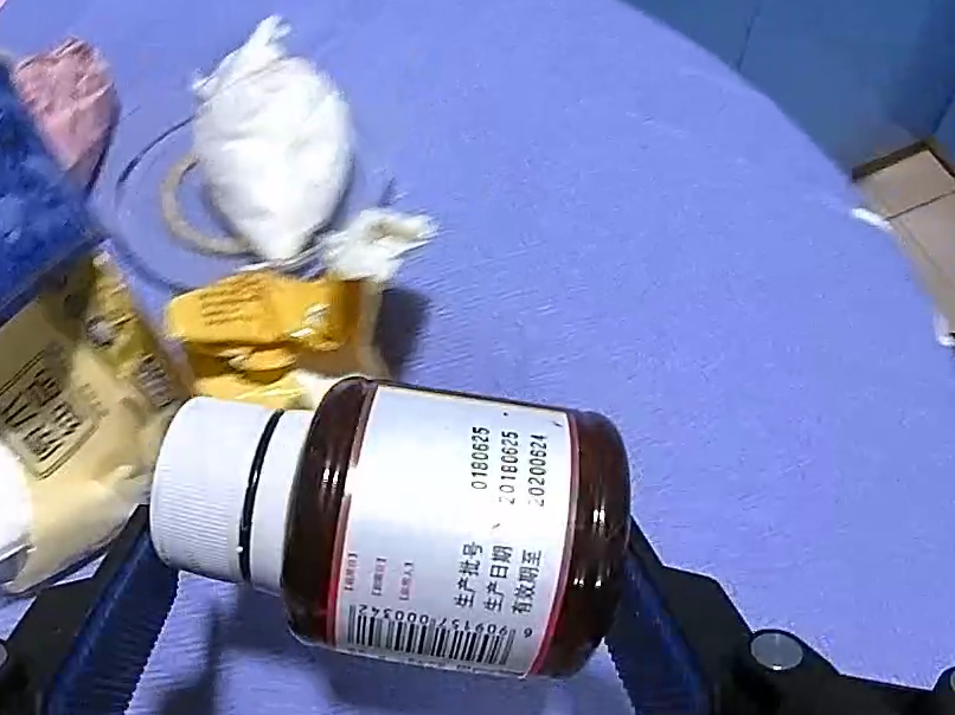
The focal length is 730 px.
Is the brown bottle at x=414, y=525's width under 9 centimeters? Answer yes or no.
Yes
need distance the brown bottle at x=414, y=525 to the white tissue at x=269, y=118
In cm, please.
Approximately 14.5 centimeters
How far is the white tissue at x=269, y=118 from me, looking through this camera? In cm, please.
Approximately 20.4 centimeters
